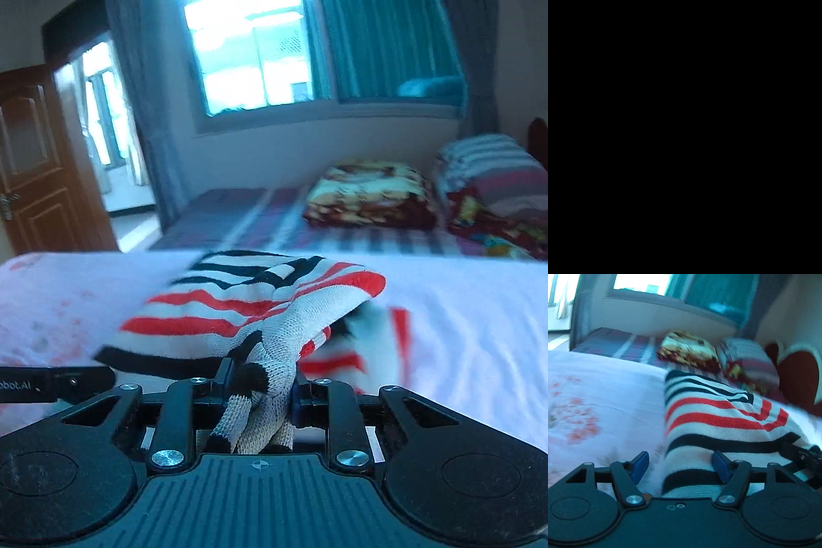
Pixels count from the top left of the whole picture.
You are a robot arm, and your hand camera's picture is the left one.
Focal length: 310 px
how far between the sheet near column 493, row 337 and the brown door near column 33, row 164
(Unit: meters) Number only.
2.55
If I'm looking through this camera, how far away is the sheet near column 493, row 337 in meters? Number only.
0.26
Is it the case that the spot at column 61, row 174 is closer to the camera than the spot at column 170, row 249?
no
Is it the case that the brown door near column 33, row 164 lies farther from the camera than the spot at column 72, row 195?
no
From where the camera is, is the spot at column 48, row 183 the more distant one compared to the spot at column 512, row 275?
yes
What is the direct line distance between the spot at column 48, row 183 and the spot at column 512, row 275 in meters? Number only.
2.54
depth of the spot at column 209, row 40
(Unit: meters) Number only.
1.52
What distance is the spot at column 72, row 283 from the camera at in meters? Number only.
0.49
